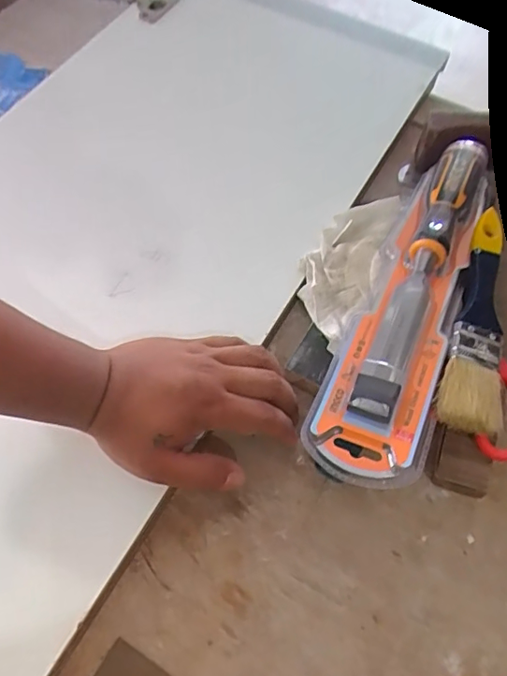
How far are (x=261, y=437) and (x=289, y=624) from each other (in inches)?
4.87

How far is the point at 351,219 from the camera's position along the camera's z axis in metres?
0.46

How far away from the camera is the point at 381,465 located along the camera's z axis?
32.7 cm

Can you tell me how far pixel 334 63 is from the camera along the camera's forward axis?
73.3 cm

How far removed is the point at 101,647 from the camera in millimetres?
332

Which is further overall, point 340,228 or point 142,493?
point 340,228

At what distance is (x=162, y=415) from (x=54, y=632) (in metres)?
0.14

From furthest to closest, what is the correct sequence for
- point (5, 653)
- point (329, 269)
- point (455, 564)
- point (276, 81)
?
point (276, 81) > point (329, 269) > point (455, 564) > point (5, 653)

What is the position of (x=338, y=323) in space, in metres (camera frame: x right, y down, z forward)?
(0.067, -0.011, 0.416)

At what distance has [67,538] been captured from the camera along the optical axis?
0.34m

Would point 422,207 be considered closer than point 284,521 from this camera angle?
No

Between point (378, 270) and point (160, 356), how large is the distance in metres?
0.20

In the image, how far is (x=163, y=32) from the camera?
65.0 centimetres

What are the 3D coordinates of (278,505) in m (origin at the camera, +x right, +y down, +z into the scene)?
(0.018, 0.118, 0.373)

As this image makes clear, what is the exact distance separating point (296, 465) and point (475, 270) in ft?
0.67

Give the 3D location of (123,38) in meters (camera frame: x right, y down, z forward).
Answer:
(-0.149, -0.342, 0.603)

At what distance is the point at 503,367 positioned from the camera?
1.201 ft

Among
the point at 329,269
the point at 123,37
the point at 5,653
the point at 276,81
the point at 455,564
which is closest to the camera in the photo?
the point at 5,653

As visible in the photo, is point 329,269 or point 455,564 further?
point 329,269

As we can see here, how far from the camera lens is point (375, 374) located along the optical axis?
352 millimetres

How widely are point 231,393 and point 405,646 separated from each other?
19.4cm

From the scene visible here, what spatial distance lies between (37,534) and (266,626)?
158 mm

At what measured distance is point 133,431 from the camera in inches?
12.84
